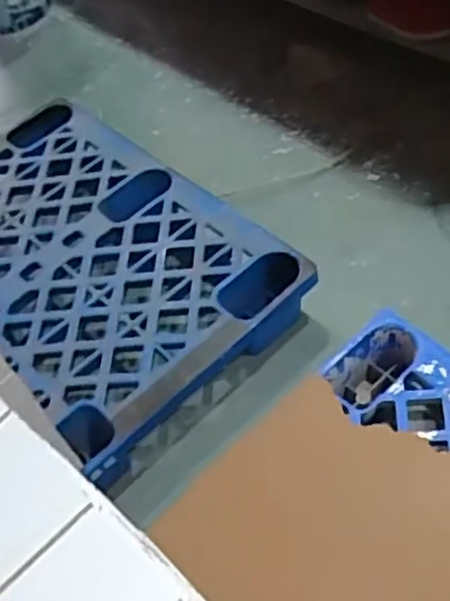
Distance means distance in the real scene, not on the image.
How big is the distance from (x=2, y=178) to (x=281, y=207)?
673mm

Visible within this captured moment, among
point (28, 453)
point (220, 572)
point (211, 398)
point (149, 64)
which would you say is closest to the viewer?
point (28, 453)

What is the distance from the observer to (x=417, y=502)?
3.543 ft

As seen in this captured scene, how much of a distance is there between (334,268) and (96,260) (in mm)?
531

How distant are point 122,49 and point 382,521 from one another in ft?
5.407

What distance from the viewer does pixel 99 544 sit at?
511 millimetres

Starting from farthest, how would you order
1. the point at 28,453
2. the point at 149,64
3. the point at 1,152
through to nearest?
the point at 149,64, the point at 1,152, the point at 28,453

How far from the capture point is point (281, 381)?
4.733 ft

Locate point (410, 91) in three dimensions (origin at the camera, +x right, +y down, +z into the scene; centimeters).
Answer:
(49.7, -55.7, 185.6)

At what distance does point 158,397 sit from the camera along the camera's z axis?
1299 mm

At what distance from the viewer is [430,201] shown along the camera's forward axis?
1641 mm

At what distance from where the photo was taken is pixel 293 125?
1.863m

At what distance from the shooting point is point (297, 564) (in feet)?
3.398

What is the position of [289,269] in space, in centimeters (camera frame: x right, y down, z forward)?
(13.5, -6.3, 144.2)

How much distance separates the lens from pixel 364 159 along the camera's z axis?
175.0 centimetres

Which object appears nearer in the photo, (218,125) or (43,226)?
(43,226)

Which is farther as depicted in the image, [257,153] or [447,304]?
[257,153]

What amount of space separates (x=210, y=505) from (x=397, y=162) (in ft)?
3.406

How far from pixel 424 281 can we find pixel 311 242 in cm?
27.0

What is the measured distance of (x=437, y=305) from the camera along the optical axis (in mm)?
1507

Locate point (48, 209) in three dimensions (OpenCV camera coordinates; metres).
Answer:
(-0.407, -0.208, 1.645)

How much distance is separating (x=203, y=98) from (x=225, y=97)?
5.9cm

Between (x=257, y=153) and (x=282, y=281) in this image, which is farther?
(x=257, y=153)
